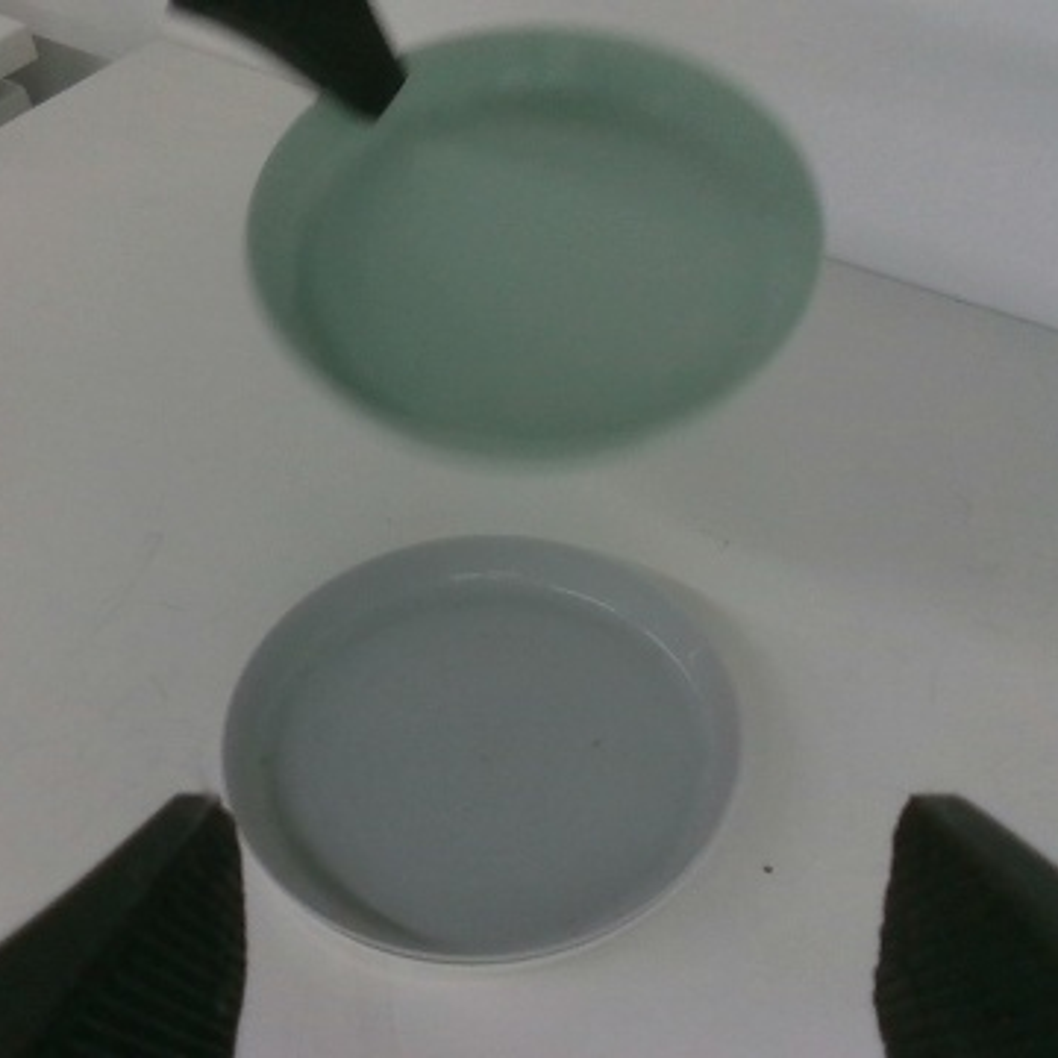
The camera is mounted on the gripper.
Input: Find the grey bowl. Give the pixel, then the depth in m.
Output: column 483, row 733, 0.491 m
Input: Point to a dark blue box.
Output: This image doesn't seem to have a dark blue box in it.
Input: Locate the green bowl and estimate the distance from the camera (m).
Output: column 542, row 239, 0.428 m
